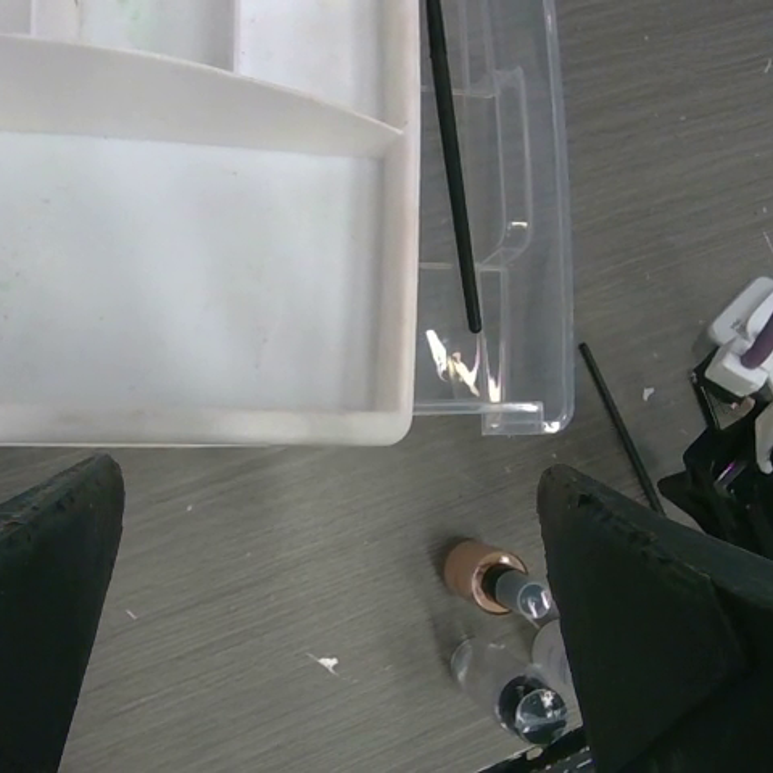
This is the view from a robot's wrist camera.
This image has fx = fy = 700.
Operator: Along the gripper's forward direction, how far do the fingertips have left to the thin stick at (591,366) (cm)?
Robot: That'd be 23.4 centimetres.
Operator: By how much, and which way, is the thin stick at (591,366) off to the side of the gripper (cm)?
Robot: It comes to 17.5 centimetres right.
